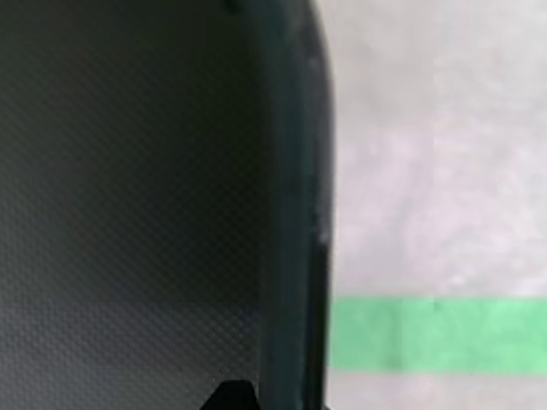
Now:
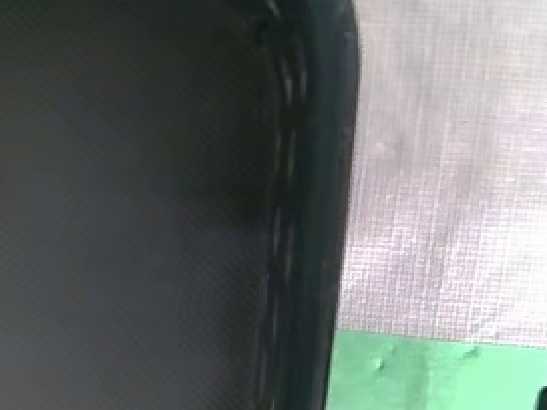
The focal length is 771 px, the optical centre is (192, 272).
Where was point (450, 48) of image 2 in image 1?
[394, 73]
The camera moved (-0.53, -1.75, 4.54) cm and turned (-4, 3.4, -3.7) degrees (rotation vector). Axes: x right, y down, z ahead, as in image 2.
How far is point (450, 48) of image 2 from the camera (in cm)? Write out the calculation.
In image 1: (394, 73)
Lens distortion: small
With the camera's turn undone = (394, 73) rotated by (4, -3.4, 3.7) degrees = (363, 30)
Shift in x = 363 - 450 = -87 px
Pixels from centre = 363 - 192 = 171 px
Depth = (focal length * move right - pixels from centre * move ahead) / shift = (771 * (-0.53) - 171 * 4.54) / (-87) = (-408.63 - 776.34) / (-87) = -1184.97 / (-87) = 13.6 cm
